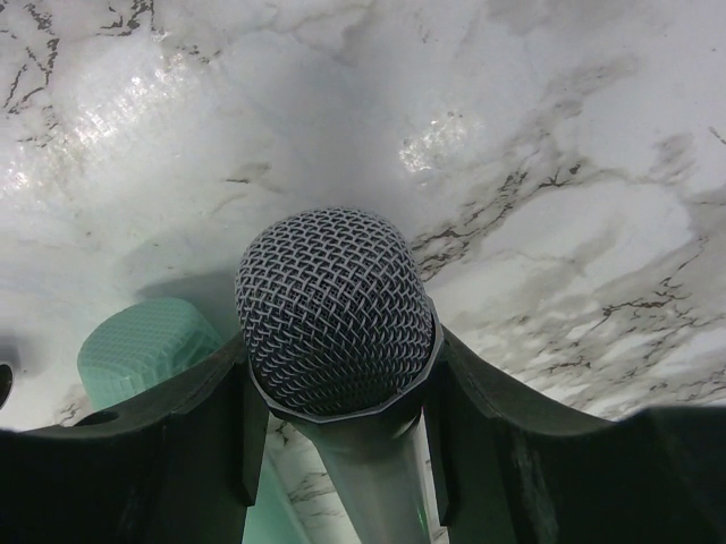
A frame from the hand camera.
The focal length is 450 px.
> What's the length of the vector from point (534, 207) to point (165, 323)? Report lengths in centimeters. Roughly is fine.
13 cm.
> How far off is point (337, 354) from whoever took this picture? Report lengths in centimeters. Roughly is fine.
10 cm.
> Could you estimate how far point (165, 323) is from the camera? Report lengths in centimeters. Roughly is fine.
13 cm.
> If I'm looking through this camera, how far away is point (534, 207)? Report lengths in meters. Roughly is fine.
0.15 m.
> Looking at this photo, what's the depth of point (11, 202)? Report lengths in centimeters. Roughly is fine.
13 cm.
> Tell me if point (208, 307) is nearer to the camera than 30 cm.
Yes.
